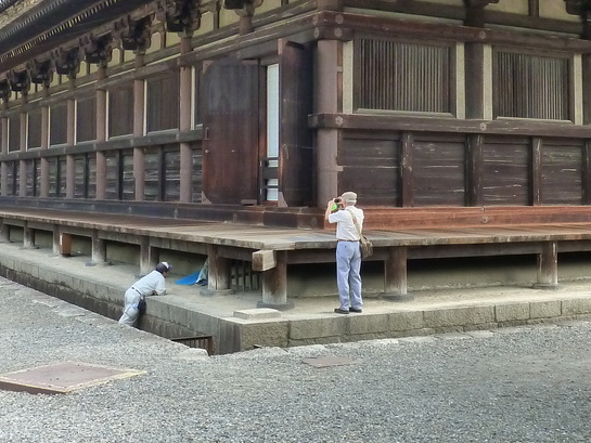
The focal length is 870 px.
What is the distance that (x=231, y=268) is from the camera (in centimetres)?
955

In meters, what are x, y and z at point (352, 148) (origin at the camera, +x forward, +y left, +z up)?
(10.28, -0.69, 0.87)

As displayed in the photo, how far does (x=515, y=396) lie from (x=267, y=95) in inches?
265

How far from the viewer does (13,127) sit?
22927 millimetres

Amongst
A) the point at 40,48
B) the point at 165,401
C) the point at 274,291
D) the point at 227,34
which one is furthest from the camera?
the point at 40,48

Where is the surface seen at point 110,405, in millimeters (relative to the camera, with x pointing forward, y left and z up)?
(5647, 1166, -1153)

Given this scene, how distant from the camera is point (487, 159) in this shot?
36.7 ft

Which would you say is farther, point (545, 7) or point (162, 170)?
point (162, 170)

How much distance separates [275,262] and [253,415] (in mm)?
2916

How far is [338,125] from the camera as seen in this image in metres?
10.0

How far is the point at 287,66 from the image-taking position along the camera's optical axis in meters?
10.1

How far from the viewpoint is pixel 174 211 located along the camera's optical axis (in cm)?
1356

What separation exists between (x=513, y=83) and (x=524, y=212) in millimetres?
1720

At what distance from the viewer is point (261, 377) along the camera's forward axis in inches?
252

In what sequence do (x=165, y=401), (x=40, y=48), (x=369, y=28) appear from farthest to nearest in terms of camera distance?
(x=40, y=48) → (x=369, y=28) → (x=165, y=401)

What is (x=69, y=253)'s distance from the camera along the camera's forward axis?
1432 cm

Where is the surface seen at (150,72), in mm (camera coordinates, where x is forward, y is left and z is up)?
(14775, 2481, 2571)

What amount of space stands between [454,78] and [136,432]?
283 inches

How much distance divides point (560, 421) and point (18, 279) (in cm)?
1063

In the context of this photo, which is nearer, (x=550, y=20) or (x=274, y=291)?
(x=274, y=291)

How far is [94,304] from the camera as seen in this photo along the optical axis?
436 inches

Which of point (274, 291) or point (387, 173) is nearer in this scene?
point (274, 291)

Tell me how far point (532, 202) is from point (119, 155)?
8.03m
